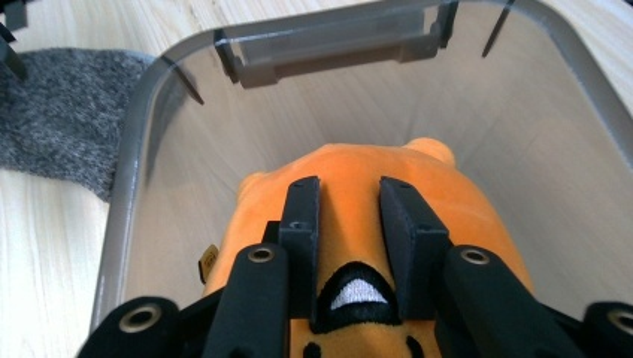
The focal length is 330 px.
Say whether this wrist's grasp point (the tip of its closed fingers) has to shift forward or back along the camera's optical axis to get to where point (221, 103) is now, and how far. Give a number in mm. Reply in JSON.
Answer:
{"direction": "forward", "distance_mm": 39}

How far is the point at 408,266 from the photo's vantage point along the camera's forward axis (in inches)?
2.86

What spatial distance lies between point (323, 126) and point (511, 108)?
14.5cm

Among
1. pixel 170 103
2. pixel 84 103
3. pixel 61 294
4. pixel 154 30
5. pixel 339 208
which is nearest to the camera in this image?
pixel 339 208

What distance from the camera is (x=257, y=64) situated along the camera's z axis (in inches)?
5.59

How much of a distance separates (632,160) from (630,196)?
0.46 inches

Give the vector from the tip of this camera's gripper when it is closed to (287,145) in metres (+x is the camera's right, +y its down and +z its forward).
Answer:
(-0.032, -0.033, 0.145)

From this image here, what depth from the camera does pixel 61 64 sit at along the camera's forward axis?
262 millimetres

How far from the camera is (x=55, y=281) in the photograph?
0.766 feet

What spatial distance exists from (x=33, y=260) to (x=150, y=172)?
0.685ft

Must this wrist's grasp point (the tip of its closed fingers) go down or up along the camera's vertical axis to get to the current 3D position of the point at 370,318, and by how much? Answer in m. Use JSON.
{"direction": "down", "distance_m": 0.025}

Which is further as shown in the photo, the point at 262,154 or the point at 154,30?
the point at 154,30

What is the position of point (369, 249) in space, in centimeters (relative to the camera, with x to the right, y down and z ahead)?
(1.4, 1.9, 8.5)

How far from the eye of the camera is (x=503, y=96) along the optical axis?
14.1 centimetres

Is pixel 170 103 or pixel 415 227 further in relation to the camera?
pixel 170 103

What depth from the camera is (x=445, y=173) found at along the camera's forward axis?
12.4 cm

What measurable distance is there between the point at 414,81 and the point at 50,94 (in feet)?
0.958

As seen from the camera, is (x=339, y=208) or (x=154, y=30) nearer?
(x=339, y=208)

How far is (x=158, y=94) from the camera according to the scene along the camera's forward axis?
0.412 ft

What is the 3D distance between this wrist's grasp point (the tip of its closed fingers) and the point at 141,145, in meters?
0.073

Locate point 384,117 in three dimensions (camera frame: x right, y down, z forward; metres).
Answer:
(0.054, -0.049, 0.259)

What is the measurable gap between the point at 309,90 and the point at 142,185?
192 mm

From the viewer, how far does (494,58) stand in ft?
0.447

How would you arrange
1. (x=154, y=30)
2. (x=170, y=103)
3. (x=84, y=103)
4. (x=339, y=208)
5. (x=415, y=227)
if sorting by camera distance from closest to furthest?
1. (x=415, y=227)
2. (x=339, y=208)
3. (x=170, y=103)
4. (x=84, y=103)
5. (x=154, y=30)

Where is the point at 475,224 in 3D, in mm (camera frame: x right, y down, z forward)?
(47, 13, 96)

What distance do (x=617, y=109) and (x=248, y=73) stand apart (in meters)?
0.134

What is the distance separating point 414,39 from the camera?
5.54 inches
